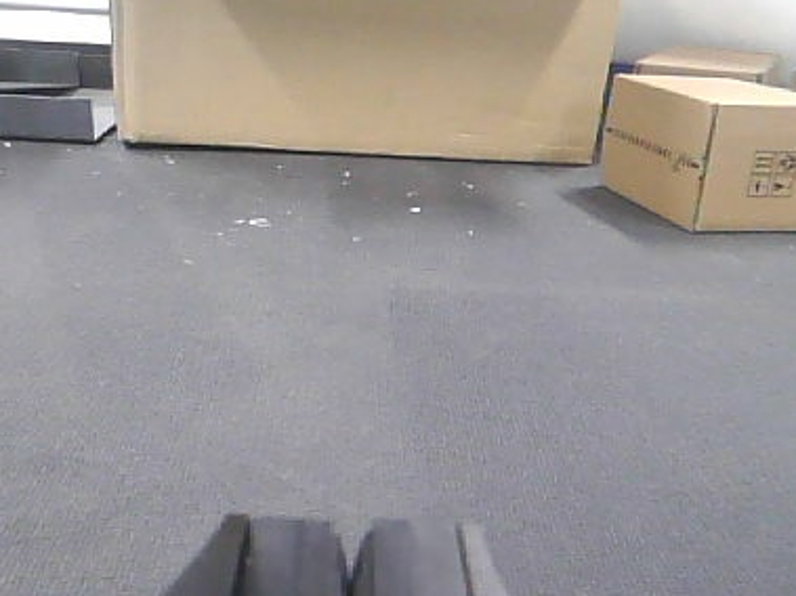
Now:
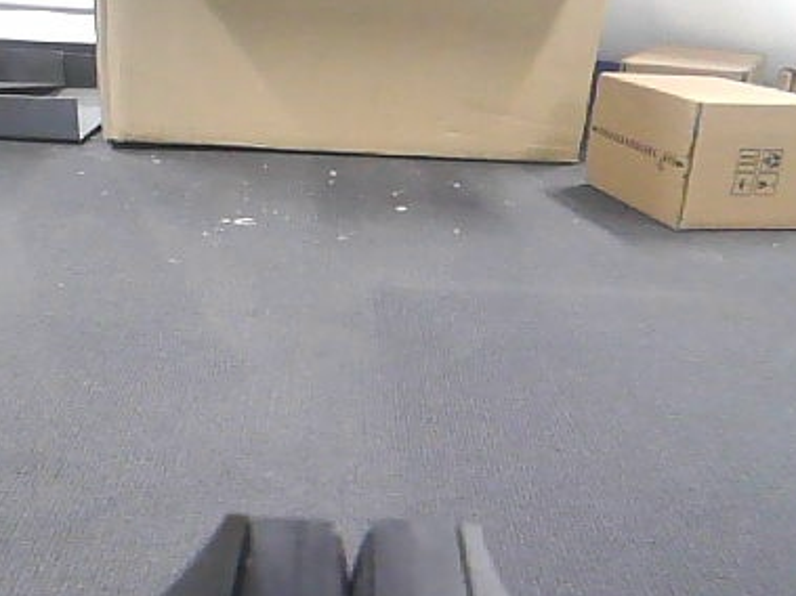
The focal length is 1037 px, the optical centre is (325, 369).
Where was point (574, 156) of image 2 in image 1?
[588, 157]
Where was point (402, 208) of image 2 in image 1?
[416, 209]
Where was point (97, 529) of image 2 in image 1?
[116, 529]
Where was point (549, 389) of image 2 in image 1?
[565, 391]
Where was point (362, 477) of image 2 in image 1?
[379, 478]
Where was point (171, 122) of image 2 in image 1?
[185, 123]
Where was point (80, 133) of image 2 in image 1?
[95, 133]
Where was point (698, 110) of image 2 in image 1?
[713, 111]
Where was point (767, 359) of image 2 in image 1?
[784, 362]
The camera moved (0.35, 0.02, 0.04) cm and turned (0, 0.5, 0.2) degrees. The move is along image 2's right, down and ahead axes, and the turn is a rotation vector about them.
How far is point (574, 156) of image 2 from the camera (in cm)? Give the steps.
In image 1: (588, 157)
Lens distortion: small
Without the rotation = (588, 157) rotated by (0, -0.5, -0.2) degrees = (578, 157)
Disparity in x = 578 - 574 = 4 px, too small to triangulate
Depth: about 96.8 cm
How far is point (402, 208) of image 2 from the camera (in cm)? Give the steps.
In image 1: (416, 209)
Lens distortion: small
Without the rotation = (416, 209) rotated by (0, -0.5, -0.2) degrees = (406, 209)
Disparity in x = 406 - 402 = 4 px, too small to triangulate
Depth: about 79.4 cm
